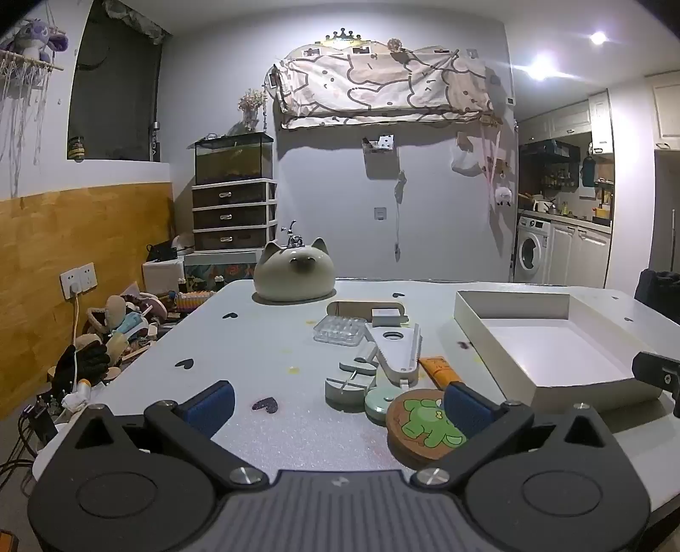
Give the pixel coordinates of a cat-shaped ceramic pot.
Answer:
x=294, y=272
At which pixel can you see a round wooden coaster, and how far away, in cm?
Answer:
x=421, y=429, 27.2 cm
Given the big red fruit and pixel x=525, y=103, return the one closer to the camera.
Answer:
not visible
Point to the tabletop, then give the depth in cm.
Answer:
x=255, y=340, 48.7 cm
Need the farther of pixel x=347, y=137 and pixel x=402, y=406 from the camera.
Answer:
pixel x=347, y=137
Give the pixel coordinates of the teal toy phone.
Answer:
not in the image
Give me the depth of pixel x=148, y=283. Answer in cm.
Answer:
119.5
